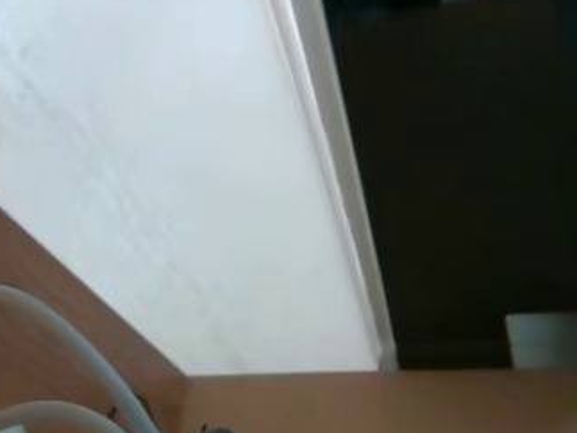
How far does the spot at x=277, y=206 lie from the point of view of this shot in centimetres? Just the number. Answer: 61.4
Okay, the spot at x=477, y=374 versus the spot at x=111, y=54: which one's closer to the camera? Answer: spot at x=111, y=54
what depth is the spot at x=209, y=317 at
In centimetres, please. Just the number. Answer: 86.3
